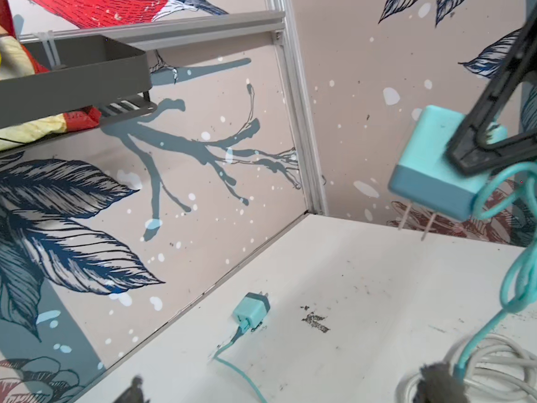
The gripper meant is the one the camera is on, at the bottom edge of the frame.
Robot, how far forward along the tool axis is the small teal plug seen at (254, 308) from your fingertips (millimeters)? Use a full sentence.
The forward distance from the fingertips along the gripper's pointing direction to the small teal plug seen at (254, 308) is 313 mm.
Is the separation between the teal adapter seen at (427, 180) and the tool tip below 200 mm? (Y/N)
Y
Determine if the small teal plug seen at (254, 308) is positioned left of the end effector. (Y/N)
Y
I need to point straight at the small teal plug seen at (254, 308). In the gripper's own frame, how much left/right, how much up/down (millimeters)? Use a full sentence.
The alignment correction needed for the small teal plug seen at (254, 308) in gripper coordinates is 28 mm left and 243 mm down.
